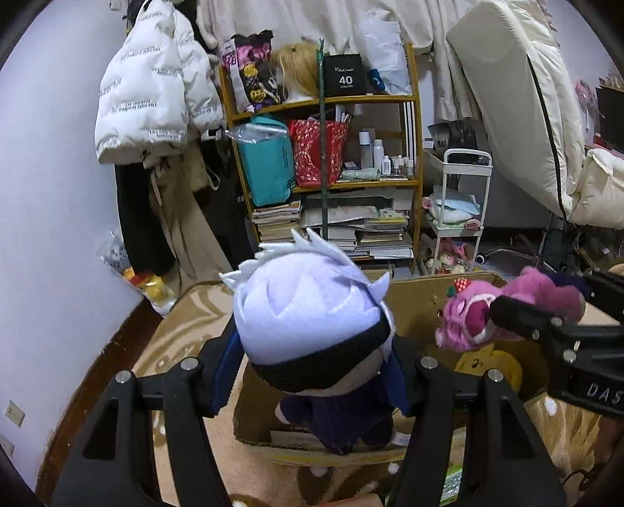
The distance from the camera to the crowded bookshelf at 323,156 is 746 mm.
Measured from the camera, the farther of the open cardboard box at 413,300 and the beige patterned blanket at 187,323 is the beige patterned blanket.
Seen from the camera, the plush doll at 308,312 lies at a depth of 75 mm.
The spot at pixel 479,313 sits 121 mm from the camera.
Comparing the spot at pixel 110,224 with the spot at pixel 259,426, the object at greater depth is the spot at pixel 110,224.
